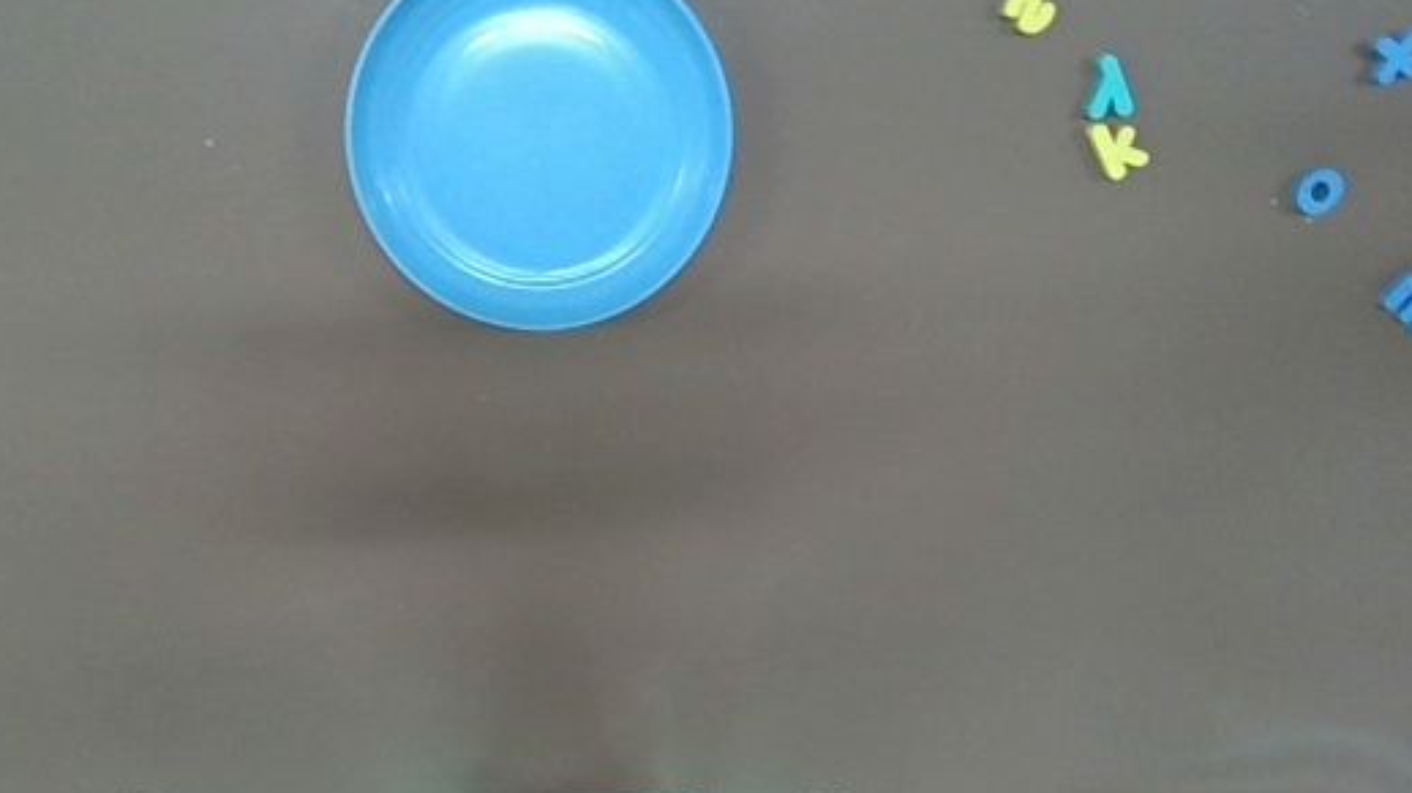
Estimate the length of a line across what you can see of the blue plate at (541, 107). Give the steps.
Real size ≈ 19.6 cm
Opposite edges: (347, 132), (731, 132)
Apparent size = 731 - 347 = 384 px
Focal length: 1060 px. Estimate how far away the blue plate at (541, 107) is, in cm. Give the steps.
Distance = focal length * real size / apparent size = 1060 * 19.6 / 384 = 54.1 cm
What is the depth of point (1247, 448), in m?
0.636
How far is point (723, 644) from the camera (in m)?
0.672
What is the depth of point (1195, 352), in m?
0.614
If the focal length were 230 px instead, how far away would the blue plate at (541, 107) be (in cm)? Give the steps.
Distance = focal length * real size / apparent size = 230 * 19.6 / 384 = 11.7 cm
